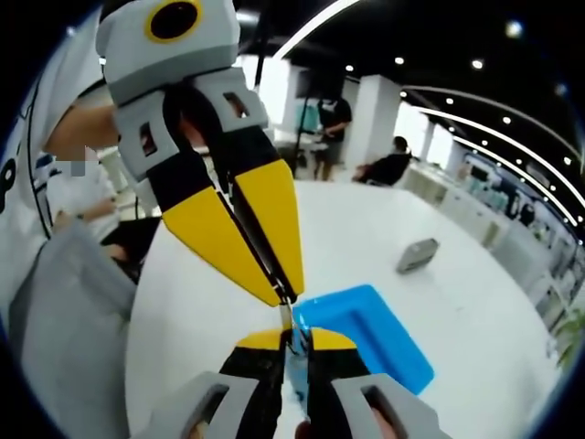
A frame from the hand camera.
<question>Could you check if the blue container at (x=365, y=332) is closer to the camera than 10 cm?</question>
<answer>No</answer>
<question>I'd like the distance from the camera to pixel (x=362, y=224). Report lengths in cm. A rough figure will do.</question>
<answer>I'd estimate 52 cm.</answer>
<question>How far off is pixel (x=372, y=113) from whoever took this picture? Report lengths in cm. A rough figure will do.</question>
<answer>292 cm.</answer>
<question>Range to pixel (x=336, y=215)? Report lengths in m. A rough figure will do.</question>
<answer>It's 0.54 m away.</answer>
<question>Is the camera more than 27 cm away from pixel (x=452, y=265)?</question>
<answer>Yes</answer>
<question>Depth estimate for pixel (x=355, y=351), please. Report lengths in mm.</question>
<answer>73 mm.</answer>
